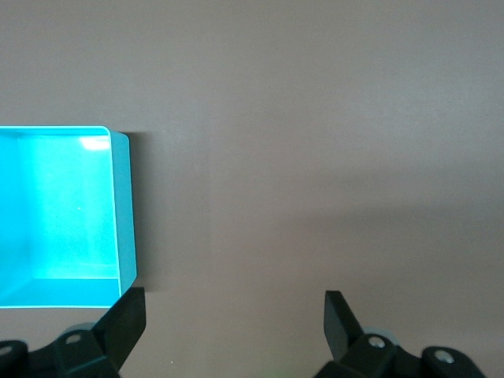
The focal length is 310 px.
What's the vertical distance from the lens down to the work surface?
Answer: around 0.611 m
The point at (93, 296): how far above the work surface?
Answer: around 0.062 m
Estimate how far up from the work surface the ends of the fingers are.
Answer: around 0.457 m
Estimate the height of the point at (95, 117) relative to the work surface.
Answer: around 0.000 m
